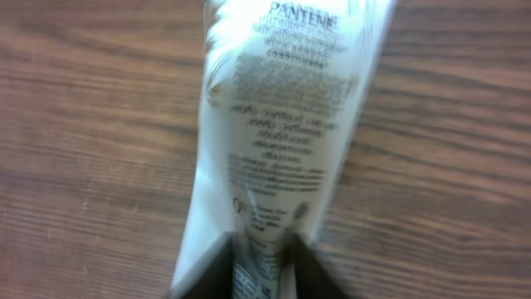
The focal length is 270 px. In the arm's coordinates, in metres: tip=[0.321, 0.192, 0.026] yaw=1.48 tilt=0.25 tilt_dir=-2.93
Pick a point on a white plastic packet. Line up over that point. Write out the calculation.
White plastic packet: at (290, 61)
Where the gripper would land: (268, 207)
Error right in the picture: about 0.009 m
Error up in the picture: about 0.066 m
Picture right, in the arm's axes = (cos(yaw), sin(yaw)) = (cos(1.48), sin(1.48)) = (0.091, 0.996)
Picture up, in the arm's axes = (-sin(yaw), cos(yaw)) = (-0.996, 0.091)
Move = error right * picture right + error up * picture up = 0.009 * (0.091, 0.996) + 0.066 * (-0.996, 0.091) = (-0.065, 0.015) m
New position = tip + move = (0.321, 0.192) + (-0.065, 0.015) = (0.256, 0.207) m
Distance to move = sqrt((-0.065)^2 + 0.015^2) = 0.067 m
Lined up before moving (within 0.02 m)? 0.067 >= 0.02, so no
